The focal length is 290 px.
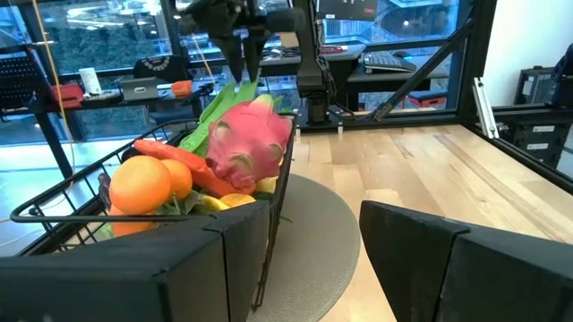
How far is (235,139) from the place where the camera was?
0.929ft

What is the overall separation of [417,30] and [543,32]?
53.94 inches

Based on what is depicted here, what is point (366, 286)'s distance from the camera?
0.29 m

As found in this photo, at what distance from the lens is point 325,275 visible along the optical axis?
0.30 meters

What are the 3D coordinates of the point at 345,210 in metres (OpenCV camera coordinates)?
(0.080, 0.067, 0.415)

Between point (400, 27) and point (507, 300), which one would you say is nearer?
point (507, 300)

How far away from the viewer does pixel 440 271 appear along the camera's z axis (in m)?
0.07

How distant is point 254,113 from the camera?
0.975 feet

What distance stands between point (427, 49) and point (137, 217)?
11.266ft

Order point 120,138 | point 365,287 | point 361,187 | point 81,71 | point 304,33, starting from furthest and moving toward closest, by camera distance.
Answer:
point 120,138, point 81,71, point 304,33, point 361,187, point 365,287

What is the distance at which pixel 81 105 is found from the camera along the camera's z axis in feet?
6.55

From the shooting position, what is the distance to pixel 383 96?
1.19 meters

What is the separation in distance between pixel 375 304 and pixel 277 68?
1090 mm

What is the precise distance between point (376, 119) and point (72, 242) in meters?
0.68

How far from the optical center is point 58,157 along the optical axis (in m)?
2.74

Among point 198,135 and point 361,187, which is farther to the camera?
point 361,187

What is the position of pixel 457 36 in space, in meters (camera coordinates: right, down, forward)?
(0.388, -0.293, 0.660)

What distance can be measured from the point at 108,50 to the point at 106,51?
25mm

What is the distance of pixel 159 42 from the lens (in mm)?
3400

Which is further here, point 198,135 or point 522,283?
point 198,135

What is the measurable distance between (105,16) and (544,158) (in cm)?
407.5

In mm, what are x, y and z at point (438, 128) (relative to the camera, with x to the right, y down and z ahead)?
(375, -89, 725)

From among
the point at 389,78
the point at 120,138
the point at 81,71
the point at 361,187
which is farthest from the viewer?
the point at 120,138
